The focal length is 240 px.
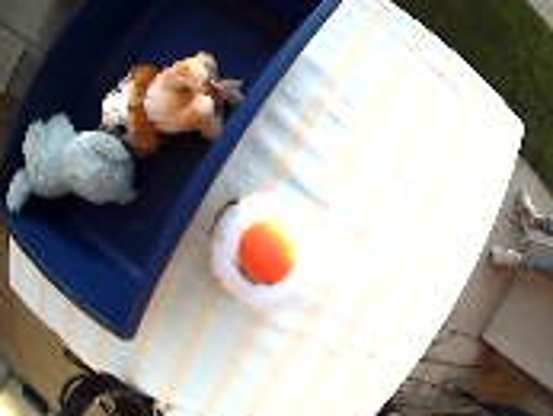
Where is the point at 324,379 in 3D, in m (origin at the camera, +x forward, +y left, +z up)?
(0.331, -0.062, -0.270)

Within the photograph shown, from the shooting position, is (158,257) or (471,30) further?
(471,30)

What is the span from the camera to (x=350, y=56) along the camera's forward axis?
25.7 centimetres

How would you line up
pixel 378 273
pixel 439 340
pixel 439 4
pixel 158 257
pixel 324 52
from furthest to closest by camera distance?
pixel 439 340, pixel 439 4, pixel 378 273, pixel 324 52, pixel 158 257

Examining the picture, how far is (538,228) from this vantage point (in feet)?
3.197

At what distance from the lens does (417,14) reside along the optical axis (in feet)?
2.898

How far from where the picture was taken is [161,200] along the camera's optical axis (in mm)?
278

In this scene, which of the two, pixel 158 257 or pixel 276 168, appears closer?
pixel 158 257

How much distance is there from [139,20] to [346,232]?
15.18 inches

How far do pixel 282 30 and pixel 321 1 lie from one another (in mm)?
81

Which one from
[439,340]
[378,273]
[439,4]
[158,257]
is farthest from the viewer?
[439,340]

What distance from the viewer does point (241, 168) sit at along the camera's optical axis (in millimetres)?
279

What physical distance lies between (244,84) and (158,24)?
0.151 m

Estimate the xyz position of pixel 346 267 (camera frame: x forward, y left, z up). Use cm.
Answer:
(30.0, -8.8, -7.8)

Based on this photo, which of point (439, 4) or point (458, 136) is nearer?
point (458, 136)

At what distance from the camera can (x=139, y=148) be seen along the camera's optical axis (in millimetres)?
235

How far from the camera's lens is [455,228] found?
29.6cm

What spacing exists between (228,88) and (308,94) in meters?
0.097

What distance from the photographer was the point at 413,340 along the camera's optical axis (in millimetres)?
325

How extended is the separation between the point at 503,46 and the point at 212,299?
1990mm

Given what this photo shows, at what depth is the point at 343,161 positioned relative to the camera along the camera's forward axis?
0.279 m

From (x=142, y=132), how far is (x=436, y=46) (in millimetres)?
405

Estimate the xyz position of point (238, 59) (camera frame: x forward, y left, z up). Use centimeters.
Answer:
(25.2, 5.2, 17.2)
